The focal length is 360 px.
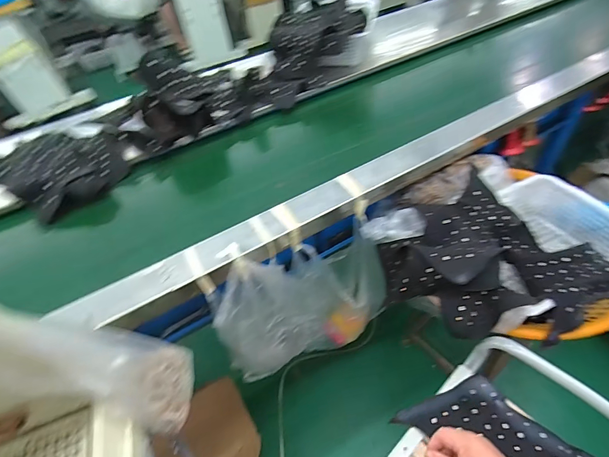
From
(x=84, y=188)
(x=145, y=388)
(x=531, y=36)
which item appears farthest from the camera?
(x=531, y=36)

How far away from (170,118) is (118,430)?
2.476ft

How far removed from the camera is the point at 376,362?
3.981 ft

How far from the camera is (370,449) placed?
1.10m

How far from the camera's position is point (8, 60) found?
2.15 metres

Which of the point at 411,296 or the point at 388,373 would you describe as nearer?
the point at 411,296

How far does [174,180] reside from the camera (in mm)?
1097

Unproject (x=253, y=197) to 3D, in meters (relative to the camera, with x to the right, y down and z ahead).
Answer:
(-0.152, -0.095, 1.106)

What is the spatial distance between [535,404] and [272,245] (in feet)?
3.56

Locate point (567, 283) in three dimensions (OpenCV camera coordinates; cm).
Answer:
(54.5, 11.3, 70.9)

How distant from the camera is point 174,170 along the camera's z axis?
43.12 inches

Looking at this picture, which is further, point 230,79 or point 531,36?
point 531,36

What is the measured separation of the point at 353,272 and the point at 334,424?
52.9 cm

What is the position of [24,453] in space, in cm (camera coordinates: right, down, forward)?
(-37.5, 30.3, 50.8)

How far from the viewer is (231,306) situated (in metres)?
0.76

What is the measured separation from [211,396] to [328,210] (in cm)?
73.0

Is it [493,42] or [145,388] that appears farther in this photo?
[493,42]

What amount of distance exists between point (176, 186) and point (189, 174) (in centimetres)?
5.2

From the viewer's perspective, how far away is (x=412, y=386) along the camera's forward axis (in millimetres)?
1189

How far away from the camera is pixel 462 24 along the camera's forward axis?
2035mm

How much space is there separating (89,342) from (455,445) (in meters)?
0.48

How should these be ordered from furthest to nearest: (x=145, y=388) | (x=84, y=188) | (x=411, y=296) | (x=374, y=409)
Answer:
(x=374, y=409)
(x=84, y=188)
(x=411, y=296)
(x=145, y=388)

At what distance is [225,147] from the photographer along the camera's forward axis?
44.78 inches
